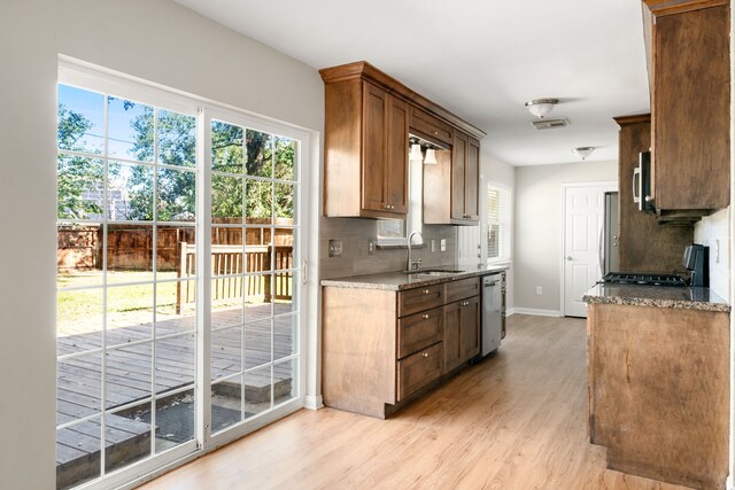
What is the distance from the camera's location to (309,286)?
3.51 meters

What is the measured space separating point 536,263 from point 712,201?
5511mm

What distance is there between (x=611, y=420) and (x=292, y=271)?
82.3 inches

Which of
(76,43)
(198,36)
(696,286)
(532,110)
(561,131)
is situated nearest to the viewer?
(76,43)

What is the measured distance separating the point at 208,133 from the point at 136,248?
0.76m

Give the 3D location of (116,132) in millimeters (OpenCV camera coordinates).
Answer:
(-1168, -524, 2320)

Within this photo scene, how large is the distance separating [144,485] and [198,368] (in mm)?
613

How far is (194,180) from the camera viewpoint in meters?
2.73

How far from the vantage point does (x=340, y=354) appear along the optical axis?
347 centimetres

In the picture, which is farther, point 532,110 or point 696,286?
point 532,110

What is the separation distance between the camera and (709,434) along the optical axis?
2.34 meters

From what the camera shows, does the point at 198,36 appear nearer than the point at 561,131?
Yes

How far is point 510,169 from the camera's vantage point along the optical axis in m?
7.79

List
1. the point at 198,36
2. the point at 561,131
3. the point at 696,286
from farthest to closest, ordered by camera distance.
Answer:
the point at 561,131, the point at 696,286, the point at 198,36

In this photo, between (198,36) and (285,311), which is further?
(285,311)

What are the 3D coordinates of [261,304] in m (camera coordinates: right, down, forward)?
(-0.68, 0.38, 3.17)

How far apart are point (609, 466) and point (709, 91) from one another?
192cm

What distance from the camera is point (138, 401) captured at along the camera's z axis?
243 cm

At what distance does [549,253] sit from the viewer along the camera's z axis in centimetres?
765

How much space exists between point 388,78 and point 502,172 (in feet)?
14.0

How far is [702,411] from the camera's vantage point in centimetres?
235

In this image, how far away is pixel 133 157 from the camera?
2.41m

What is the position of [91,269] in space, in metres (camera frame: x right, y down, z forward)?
(-1.23, 0.11, 2.22)
